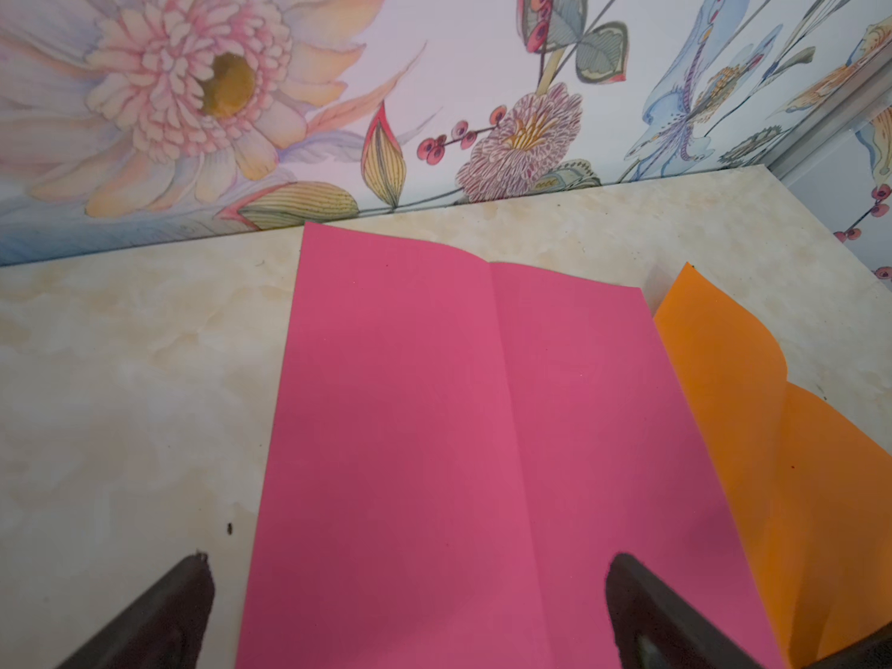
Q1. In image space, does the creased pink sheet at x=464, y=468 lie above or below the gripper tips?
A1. above

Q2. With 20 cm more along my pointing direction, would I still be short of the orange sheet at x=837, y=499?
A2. no

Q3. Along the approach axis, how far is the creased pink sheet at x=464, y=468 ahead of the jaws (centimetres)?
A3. 6.6 cm

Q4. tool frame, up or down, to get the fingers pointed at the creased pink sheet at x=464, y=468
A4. down

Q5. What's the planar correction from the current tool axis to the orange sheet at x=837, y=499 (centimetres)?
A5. 24.3 cm right and 8.6 cm down

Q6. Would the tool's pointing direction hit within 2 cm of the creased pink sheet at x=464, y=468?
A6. no

